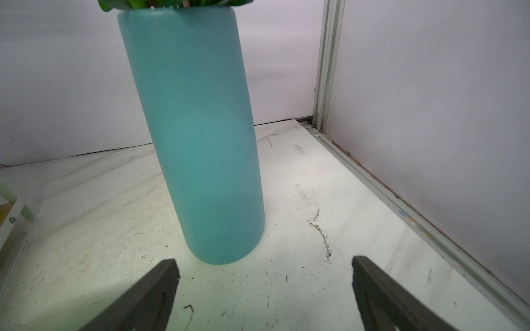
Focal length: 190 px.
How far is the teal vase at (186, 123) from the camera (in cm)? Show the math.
Real span ≈ 7.7 cm
Edges: (151, 136), (249, 100)
Span in the image = √((249 - 151)² + (136 - 100)²) = 104 px
Distance = focal length · real span / span in the image = 190 · 7.7 / 104 = 14.1 cm
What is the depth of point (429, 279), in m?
0.192
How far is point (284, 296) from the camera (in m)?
0.184
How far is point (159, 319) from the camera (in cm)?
8.5
